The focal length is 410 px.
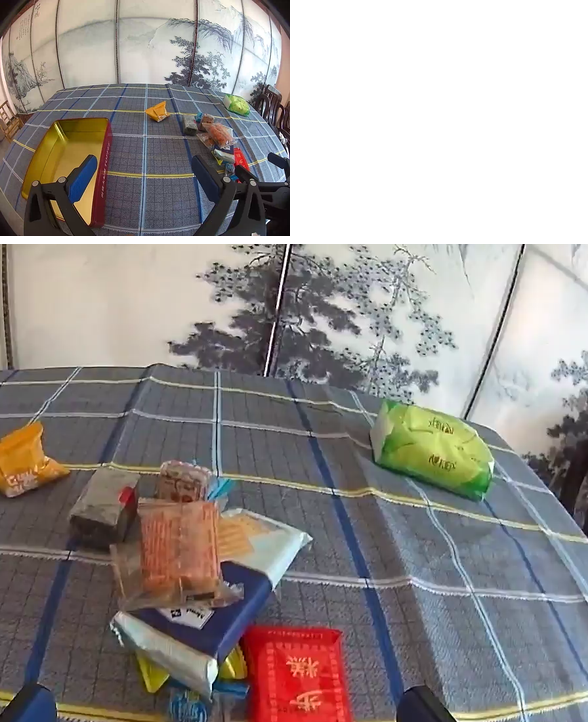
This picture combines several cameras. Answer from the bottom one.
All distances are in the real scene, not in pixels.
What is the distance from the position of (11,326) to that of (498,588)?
864 millimetres

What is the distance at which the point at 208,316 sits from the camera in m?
0.68

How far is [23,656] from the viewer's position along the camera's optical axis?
0.17 meters

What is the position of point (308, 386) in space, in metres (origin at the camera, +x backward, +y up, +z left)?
(-0.617, 0.150, -0.026)

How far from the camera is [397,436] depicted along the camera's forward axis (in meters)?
0.42

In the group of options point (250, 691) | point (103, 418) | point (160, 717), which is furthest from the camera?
point (103, 418)

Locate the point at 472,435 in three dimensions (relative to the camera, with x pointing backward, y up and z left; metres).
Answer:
(-0.455, 0.066, -0.217)

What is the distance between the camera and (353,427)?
0.52 metres

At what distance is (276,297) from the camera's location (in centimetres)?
67.4

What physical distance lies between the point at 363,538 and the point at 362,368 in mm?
552

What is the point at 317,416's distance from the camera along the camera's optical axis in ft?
1.70

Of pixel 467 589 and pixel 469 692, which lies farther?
pixel 467 589

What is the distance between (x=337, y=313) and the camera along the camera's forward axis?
718mm

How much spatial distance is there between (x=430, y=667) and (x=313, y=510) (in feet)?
0.54

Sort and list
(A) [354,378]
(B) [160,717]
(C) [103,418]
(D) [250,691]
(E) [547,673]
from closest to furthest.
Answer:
(B) [160,717] < (D) [250,691] < (E) [547,673] < (C) [103,418] < (A) [354,378]

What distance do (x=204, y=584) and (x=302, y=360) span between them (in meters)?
0.65

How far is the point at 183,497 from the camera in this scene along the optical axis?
0.854 ft

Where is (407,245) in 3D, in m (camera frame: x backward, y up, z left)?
(-0.660, 0.463, -0.233)

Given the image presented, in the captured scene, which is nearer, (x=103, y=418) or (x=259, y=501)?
(x=259, y=501)

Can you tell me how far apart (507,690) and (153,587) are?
0.811ft

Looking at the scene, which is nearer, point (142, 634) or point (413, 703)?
point (413, 703)

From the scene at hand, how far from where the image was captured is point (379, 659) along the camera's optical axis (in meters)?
0.23

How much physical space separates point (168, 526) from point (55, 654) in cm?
9.8
